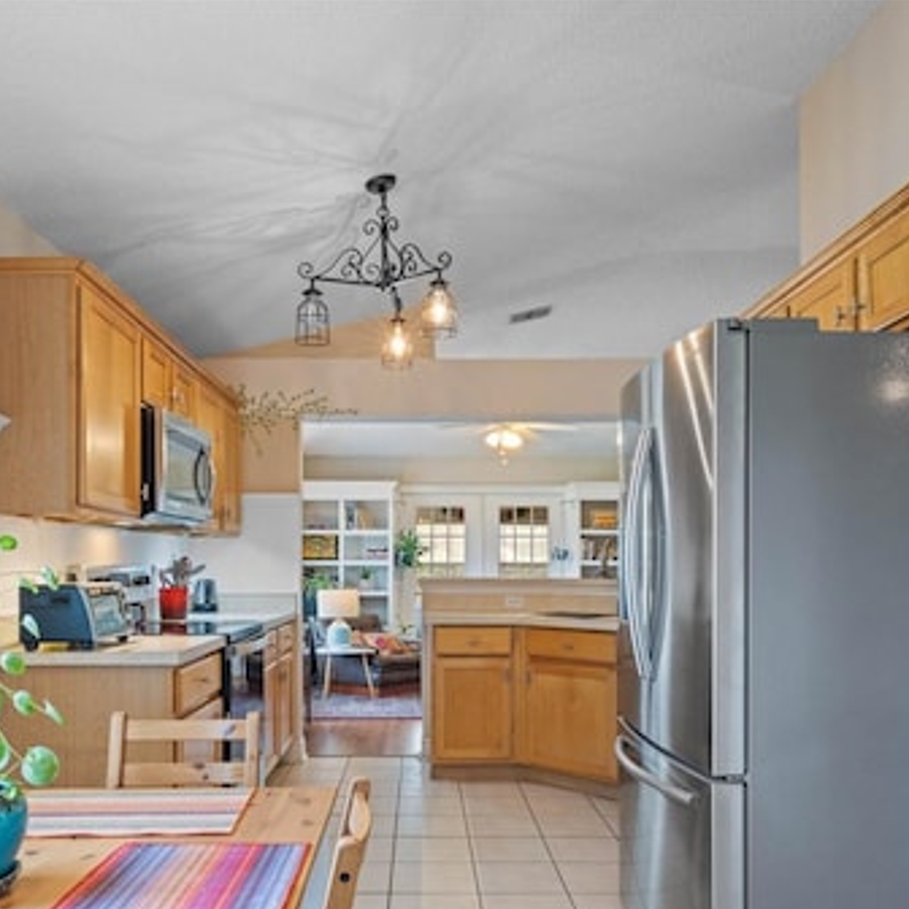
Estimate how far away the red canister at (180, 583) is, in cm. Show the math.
Edge pixels: (187, 555), (163, 621)
True span ~ 38.7 cm
Span in the image = sqrt((187 - 163)**2 + (621 - 555)**2) = 70 px
Focal length ~ 860 px
Distance = focal length * true span / span in the image = 860 * 38.7 / 70 = 475.5 cm
